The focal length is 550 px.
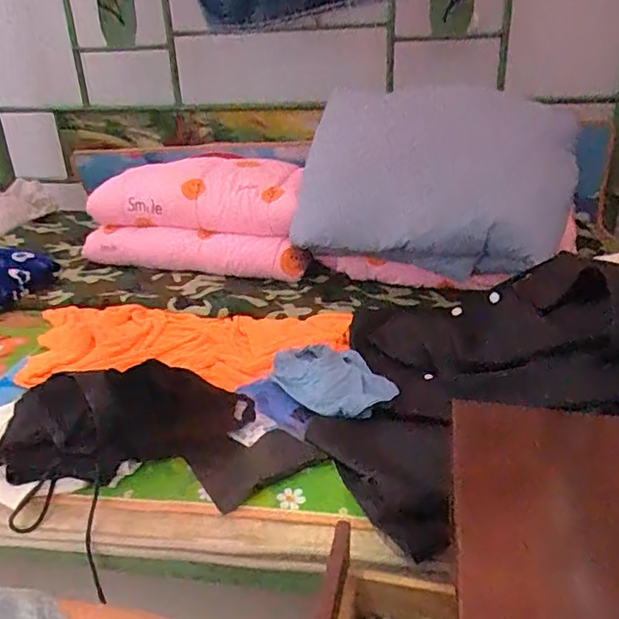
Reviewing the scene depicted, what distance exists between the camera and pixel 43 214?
218.0cm

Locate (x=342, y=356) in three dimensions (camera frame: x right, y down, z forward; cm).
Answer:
(7.1, 10.0, 117.5)

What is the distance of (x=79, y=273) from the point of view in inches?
69.11

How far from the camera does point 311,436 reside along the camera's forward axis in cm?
95.0

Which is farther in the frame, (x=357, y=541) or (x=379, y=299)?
(x=379, y=299)

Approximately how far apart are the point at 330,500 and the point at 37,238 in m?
1.834

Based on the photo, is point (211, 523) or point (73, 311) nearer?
point (211, 523)

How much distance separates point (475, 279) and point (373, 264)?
0.271 metres

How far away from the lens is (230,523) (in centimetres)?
81.9

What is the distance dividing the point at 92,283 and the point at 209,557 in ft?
3.691

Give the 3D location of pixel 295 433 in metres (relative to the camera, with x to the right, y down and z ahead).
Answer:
(-0.024, 0.213, 0.952)

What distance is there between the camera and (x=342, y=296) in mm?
1515

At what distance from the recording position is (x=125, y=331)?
1397 millimetres

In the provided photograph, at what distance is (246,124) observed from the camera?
2.071m

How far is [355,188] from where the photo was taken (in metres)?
1.577

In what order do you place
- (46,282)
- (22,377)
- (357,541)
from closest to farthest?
1. (357,541)
2. (22,377)
3. (46,282)

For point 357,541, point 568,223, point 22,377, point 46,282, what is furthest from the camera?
point 46,282

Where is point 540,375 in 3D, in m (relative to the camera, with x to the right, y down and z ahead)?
(0.369, 0.105, 0.885)

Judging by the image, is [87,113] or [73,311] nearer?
[73,311]

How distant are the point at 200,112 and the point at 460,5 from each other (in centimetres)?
96.9

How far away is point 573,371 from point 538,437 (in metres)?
0.356

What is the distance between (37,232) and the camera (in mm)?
2193

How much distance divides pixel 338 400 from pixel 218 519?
0.303m
